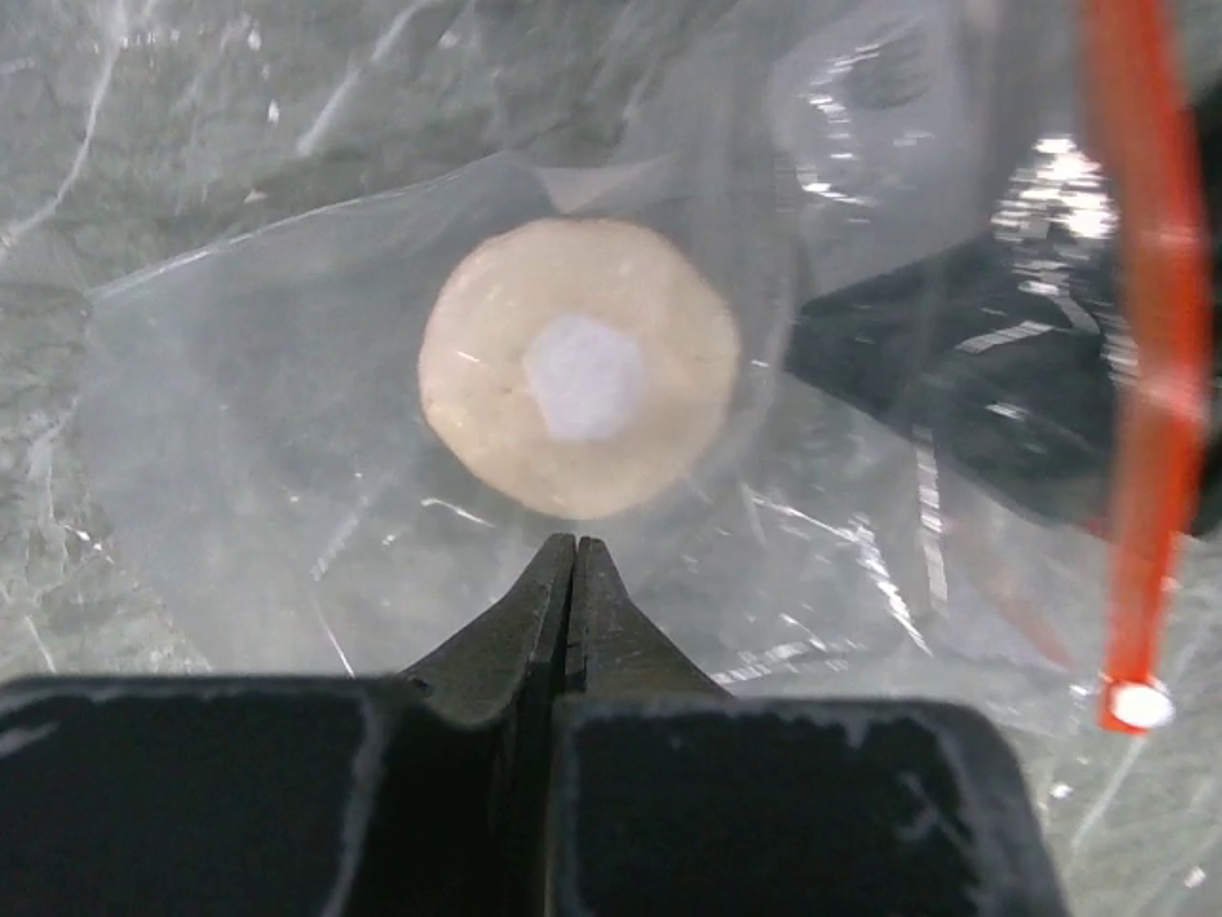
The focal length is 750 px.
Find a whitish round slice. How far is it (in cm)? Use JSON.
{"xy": [579, 352], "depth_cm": 17.8}
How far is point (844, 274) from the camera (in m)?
0.227
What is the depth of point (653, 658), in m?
0.086
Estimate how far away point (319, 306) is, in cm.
19.5
